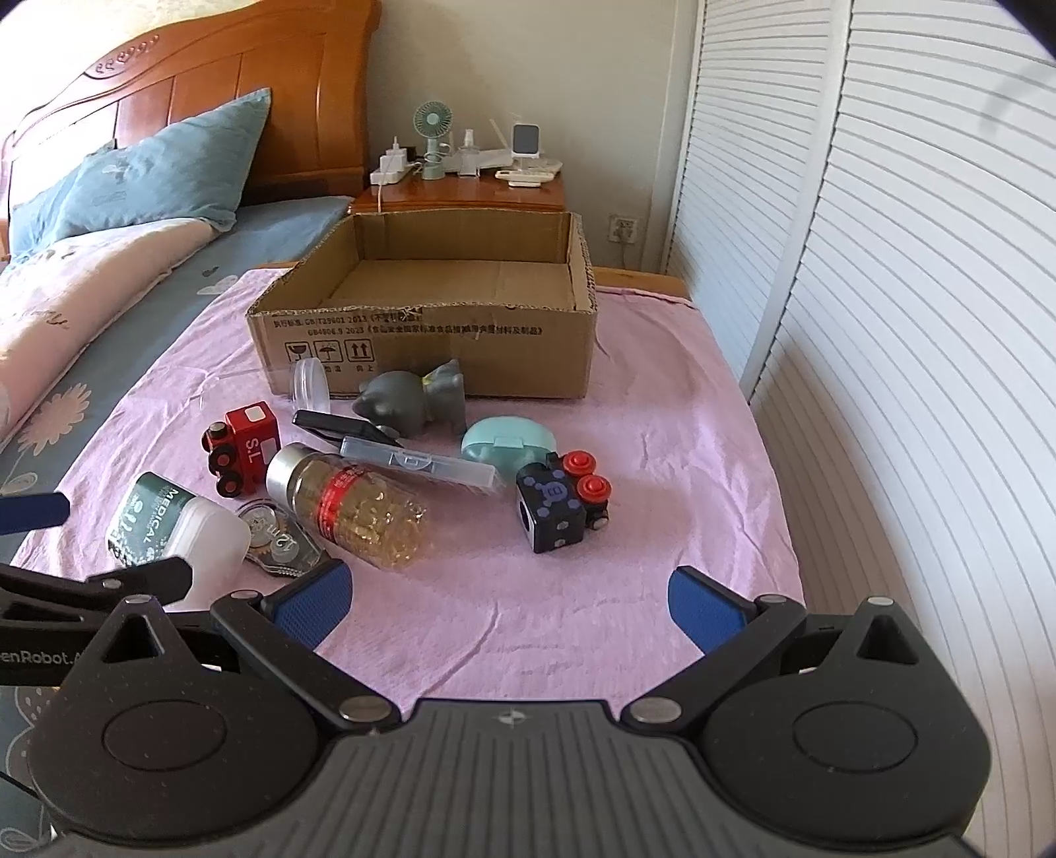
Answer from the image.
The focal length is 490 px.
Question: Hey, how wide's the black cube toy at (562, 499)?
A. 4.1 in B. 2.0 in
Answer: B

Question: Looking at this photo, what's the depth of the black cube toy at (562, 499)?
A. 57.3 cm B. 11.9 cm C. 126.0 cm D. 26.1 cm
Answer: D

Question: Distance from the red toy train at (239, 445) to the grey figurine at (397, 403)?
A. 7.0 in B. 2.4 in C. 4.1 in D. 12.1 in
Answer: C

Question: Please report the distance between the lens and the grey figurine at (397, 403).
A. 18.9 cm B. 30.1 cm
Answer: B

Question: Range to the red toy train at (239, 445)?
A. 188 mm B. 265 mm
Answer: B

